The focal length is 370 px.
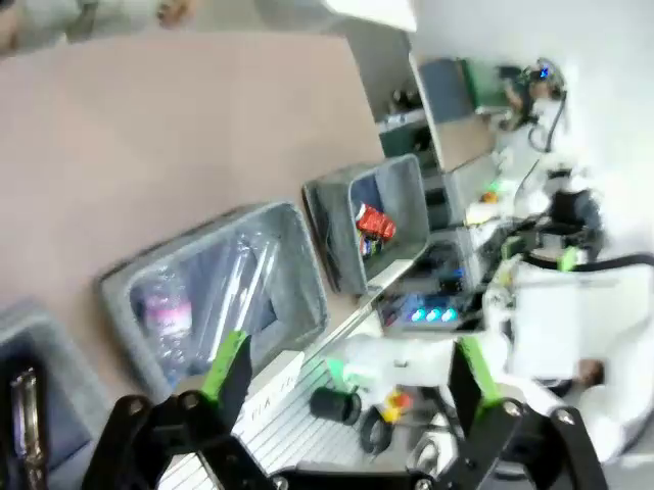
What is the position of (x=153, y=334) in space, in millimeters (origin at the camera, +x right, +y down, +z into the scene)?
(-225, 109, 439)

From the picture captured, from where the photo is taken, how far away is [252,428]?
717 mm

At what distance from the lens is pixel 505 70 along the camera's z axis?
9.125ft

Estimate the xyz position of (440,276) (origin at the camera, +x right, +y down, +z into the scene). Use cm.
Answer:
(66.0, 14.9, 207.5)

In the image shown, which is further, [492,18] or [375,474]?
[492,18]

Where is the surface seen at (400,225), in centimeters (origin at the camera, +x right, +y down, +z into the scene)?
(17.5, -6.1, 87.5)

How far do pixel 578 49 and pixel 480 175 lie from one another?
5.904ft

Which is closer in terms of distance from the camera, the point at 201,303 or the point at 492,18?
the point at 201,303

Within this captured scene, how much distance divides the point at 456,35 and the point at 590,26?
1.31 metres

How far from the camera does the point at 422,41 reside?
3.19 metres

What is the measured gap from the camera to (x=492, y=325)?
6.016 ft

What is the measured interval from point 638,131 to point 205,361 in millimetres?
3611

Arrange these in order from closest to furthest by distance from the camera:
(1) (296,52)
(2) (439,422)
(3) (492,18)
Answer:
(1) (296,52), (2) (439,422), (3) (492,18)

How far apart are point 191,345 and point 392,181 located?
57.6 cm

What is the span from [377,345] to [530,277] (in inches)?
49.79

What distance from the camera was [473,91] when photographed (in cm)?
162.0

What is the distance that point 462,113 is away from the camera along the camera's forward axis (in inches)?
64.70

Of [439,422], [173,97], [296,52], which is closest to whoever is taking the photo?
[173,97]

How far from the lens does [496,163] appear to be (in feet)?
7.94

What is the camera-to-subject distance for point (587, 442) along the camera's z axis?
0.241ft

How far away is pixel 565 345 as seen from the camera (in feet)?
5.30

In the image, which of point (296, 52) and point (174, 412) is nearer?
point (174, 412)

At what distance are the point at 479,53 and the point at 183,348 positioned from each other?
354.5 cm
